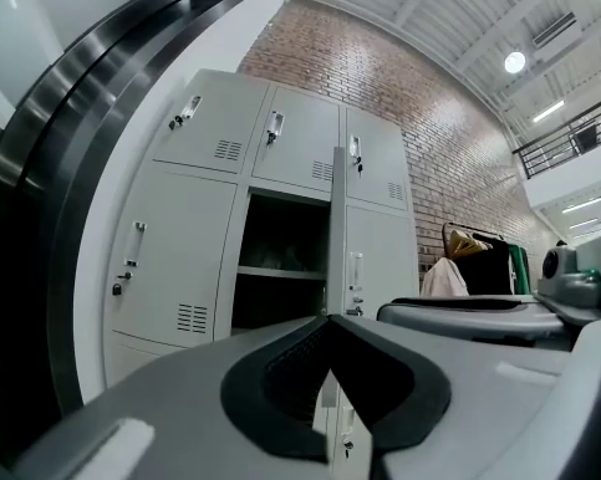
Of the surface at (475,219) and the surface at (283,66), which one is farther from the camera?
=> The surface at (475,219).
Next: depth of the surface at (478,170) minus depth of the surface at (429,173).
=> 1.1 ft.
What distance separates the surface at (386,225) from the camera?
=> 1.9 ft.
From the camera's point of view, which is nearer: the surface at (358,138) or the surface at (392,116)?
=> The surface at (358,138).
